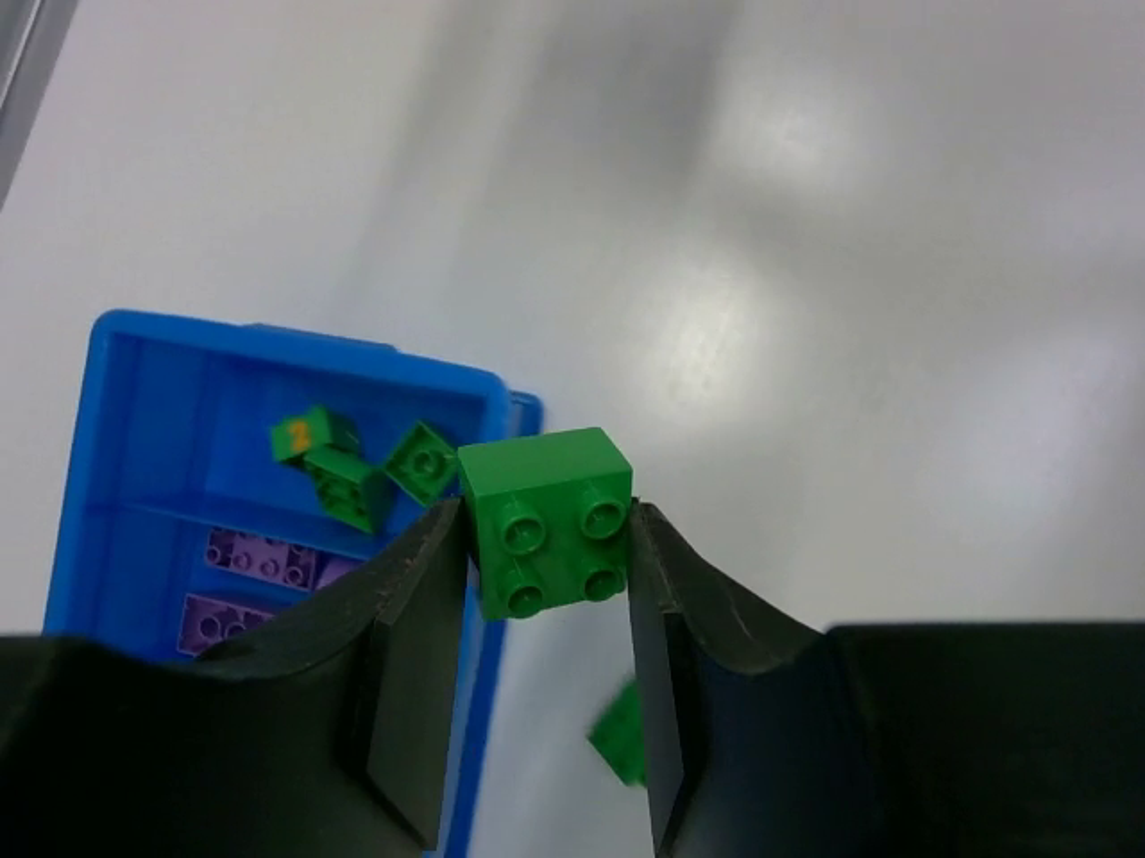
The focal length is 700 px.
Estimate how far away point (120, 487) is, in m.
0.339
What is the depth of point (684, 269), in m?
0.352
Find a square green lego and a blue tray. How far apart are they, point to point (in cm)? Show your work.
Square green lego: at (319, 428), depth ~ 35.2 cm
Blue tray: at (172, 472), depth ~ 36.9 cm
Offset across the image ~ 8.8 cm
Depth offset = 36.9 - 35.2 = 1.7 cm
Distance = sqrt(offset across the image**2 + depth offset**2) = sqrt(8.8**2 + 1.7**2) = 9.0 cm
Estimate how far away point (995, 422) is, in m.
0.327
